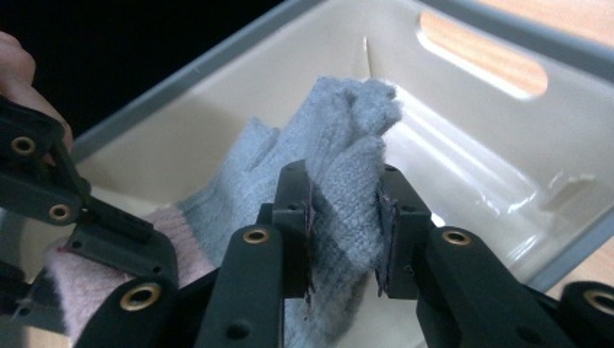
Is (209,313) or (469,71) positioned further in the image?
(469,71)

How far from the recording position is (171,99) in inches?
7.71

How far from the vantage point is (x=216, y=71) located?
19.9 cm

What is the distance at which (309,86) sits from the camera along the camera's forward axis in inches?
9.71

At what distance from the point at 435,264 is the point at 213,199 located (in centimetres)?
10.3

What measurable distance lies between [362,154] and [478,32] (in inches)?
4.81

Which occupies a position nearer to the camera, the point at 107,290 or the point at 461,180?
the point at 107,290

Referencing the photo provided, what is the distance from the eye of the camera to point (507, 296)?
0.171 ft

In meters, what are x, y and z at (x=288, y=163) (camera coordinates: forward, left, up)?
(0.104, 0.006, 0.003)

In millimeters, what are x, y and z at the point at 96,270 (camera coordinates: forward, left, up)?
(111, 75, -35)

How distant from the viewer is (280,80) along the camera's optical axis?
0.750ft

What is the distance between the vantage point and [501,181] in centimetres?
19.5

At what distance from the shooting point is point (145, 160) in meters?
0.21

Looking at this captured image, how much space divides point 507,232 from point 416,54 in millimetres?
125

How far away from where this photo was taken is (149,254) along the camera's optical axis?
11.7cm

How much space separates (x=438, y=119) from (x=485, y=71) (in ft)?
0.19

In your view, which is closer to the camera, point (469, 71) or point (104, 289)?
point (104, 289)

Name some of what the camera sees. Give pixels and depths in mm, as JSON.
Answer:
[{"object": "grey glove", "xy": [341, 180], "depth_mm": 90}]
